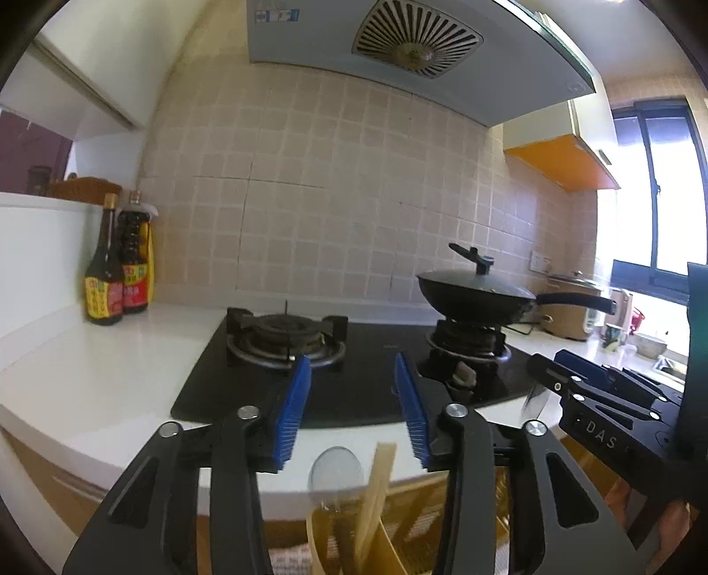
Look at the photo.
1. Distance, the blurred spoon seen at (335, 470) to point (350, 502) in millimetres?
approx. 77 millimetres
2. Which is closer to the camera if you compare point (295, 184) and the blurred spoon seen at (335, 470)?
the blurred spoon seen at (335, 470)
3. Give me the range from the camera to point (395, 499). Measure in millimetres.
approx. 154 millimetres
4. depth check: point (485, 104) beyond point (350, 502)? (yes/no)
yes
